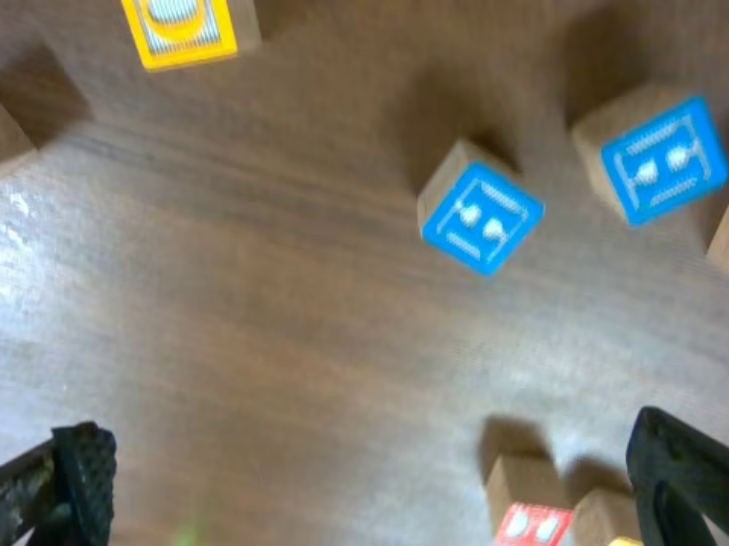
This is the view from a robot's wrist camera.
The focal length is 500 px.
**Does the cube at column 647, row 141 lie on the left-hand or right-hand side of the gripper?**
right

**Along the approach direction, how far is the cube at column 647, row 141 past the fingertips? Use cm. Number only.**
7.7

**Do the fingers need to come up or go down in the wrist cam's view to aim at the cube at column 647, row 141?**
up

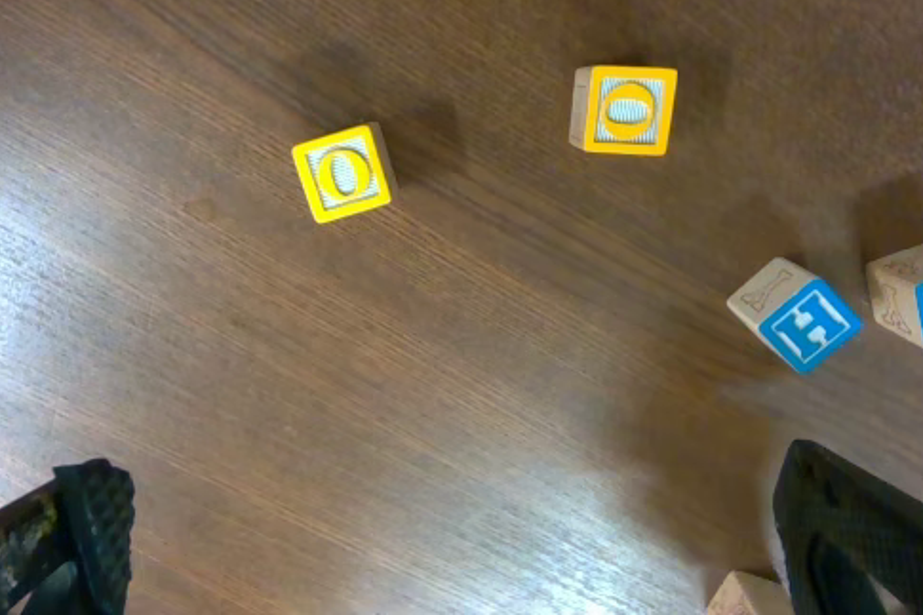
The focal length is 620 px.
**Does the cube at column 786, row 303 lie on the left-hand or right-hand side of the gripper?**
right

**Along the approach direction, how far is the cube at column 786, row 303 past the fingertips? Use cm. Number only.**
13.8

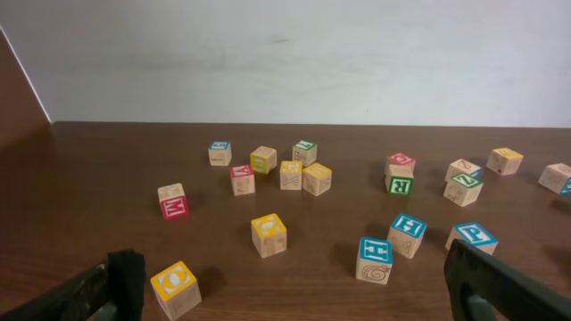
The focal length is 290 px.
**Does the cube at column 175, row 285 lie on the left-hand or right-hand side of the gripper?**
left

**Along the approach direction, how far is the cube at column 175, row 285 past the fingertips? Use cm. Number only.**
10.6

